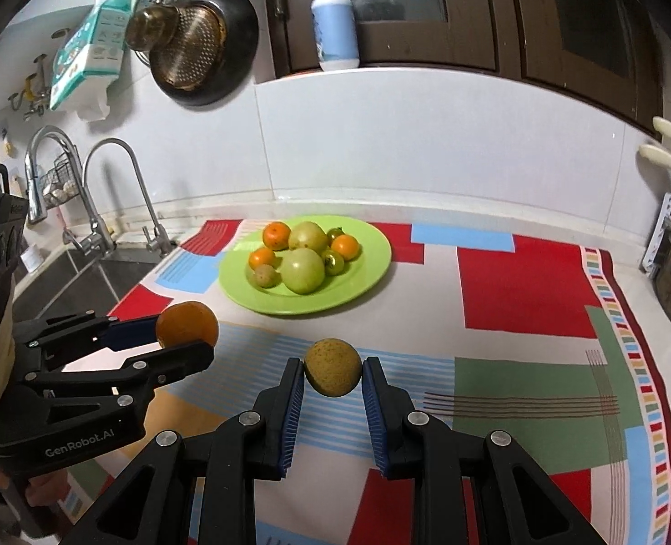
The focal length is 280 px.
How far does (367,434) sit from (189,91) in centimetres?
51.2

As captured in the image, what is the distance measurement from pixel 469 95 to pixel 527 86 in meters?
0.090

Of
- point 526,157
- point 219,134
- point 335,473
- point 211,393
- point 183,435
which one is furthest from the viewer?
point 219,134

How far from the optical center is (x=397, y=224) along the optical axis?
0.409 meters

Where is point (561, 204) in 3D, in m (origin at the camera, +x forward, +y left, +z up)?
(0.323, -0.352, 0.114)

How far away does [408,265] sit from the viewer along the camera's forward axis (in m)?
0.344

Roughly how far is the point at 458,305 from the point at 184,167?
53.1cm

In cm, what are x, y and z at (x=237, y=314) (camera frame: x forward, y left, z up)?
(29.9, 11.0, -4.6)

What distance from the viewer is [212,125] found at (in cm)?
40.6

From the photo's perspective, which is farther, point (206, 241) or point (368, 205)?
point (206, 241)

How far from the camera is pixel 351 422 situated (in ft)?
0.618

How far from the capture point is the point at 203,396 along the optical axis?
212mm

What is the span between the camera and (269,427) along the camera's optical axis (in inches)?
2.85

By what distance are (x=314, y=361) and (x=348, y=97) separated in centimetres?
36.2

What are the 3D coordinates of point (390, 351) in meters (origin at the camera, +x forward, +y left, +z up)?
(0.241, -0.049, -0.071)

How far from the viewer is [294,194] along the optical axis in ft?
1.488

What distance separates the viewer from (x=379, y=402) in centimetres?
8.4

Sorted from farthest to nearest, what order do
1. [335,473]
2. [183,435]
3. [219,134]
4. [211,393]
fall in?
[219,134]
[211,393]
[183,435]
[335,473]

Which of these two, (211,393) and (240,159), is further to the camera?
(240,159)

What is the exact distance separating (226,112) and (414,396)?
0.478m

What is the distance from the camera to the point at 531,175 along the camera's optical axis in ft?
1.050

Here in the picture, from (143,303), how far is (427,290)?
376 millimetres

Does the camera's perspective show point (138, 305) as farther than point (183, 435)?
Yes
